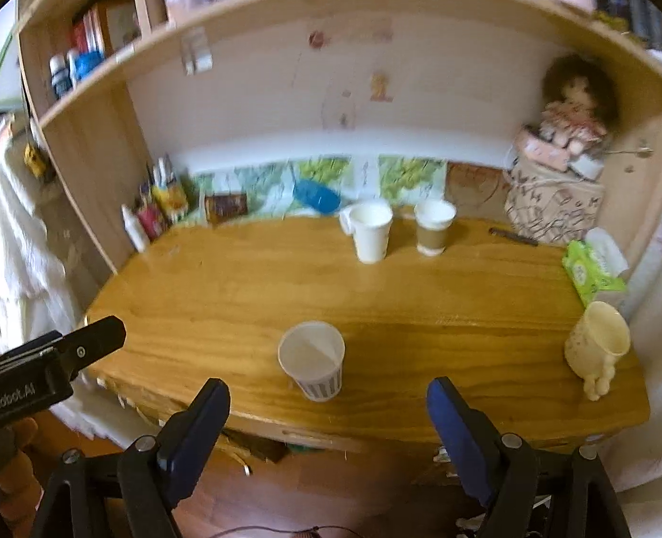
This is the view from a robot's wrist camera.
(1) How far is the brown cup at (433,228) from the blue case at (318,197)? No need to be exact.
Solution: 26 cm
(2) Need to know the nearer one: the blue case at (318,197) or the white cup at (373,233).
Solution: the white cup
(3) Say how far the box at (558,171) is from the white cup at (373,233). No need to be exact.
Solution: 40 cm
